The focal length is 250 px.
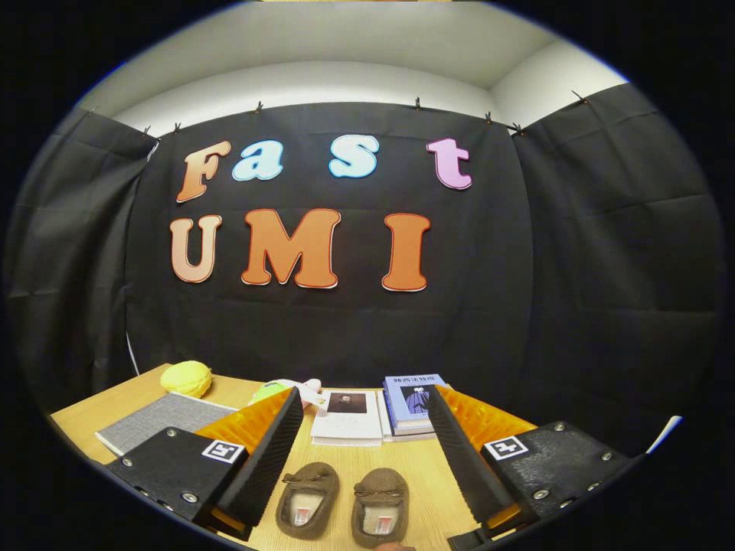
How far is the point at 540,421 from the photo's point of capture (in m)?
0.646

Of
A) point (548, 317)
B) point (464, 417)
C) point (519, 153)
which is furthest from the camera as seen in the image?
point (519, 153)

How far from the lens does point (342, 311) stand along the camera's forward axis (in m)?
0.847

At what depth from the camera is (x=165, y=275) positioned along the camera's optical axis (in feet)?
2.710

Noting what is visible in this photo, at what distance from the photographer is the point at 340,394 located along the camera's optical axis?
2.063 feet

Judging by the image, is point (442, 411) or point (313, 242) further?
point (313, 242)

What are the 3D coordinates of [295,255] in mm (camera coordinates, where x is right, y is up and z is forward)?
(-247, 82, 843)

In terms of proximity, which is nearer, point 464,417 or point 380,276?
point 464,417

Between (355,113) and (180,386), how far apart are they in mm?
1331

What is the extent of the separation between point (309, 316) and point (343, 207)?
0.453 metres

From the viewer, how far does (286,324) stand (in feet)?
2.751

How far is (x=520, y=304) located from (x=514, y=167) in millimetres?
679

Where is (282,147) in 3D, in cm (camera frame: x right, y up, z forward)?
(-34.9, 61.1, 86.6)

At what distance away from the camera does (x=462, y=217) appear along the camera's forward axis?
0.872 m

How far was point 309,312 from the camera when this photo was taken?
0.843 meters

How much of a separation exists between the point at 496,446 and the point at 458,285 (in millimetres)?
854

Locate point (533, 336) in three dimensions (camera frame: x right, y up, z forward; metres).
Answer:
(0.642, -0.262, 0.791)

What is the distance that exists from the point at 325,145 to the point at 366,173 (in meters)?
0.225

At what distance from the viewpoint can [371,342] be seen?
0.848m

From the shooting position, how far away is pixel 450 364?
0.852 m

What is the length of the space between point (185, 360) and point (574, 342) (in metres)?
1.542

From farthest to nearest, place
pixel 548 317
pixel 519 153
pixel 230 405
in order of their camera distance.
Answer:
pixel 519 153, pixel 548 317, pixel 230 405

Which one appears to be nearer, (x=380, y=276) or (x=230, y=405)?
(x=230, y=405)
